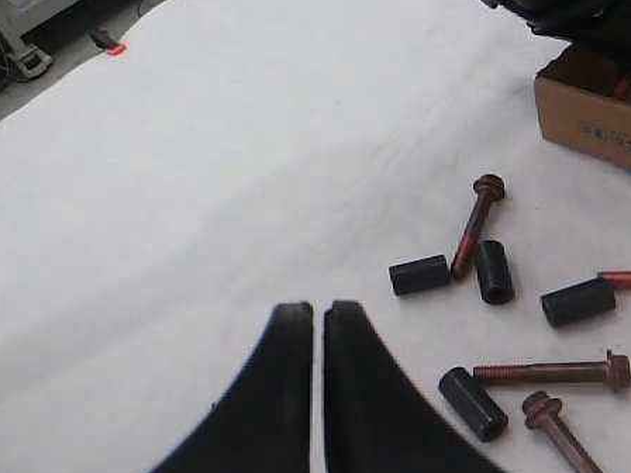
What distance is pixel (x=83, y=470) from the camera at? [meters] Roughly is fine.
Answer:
Approx. 0.40 m.
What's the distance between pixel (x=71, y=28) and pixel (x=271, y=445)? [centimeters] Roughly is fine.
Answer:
Approx. 258 cm.
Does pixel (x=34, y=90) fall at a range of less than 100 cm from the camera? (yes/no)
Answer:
No.
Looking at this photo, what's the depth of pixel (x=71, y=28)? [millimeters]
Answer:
Approx. 2391 mm.
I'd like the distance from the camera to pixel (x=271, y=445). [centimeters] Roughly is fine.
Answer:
Approx. 8 cm.
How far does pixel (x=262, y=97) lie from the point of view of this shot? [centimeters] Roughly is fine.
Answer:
Approx. 58 cm.
